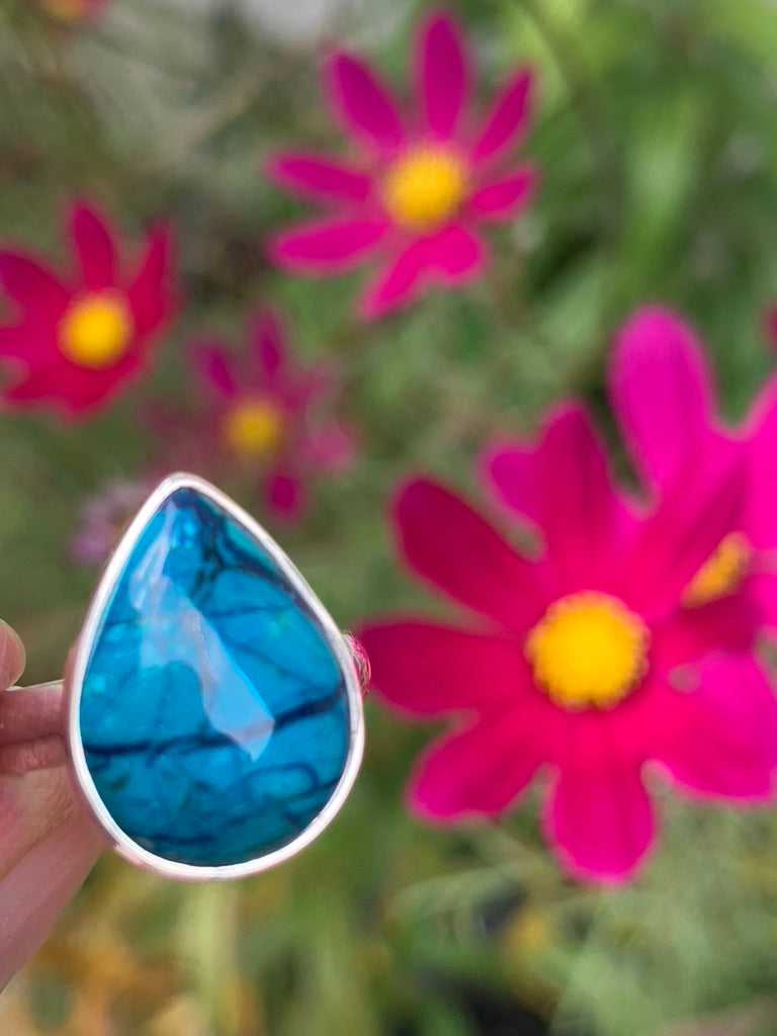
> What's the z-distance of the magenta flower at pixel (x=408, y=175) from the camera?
33.2 cm.
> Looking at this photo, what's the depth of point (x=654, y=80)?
38.0 cm.
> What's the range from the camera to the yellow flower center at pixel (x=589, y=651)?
23.2 cm.
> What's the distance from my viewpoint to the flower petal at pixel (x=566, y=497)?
23.1 cm.
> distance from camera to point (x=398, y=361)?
40.4 cm.
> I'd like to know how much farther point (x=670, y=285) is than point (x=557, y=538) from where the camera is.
14.4 cm.
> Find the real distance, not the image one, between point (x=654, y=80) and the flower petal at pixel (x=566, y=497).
18.6 cm.
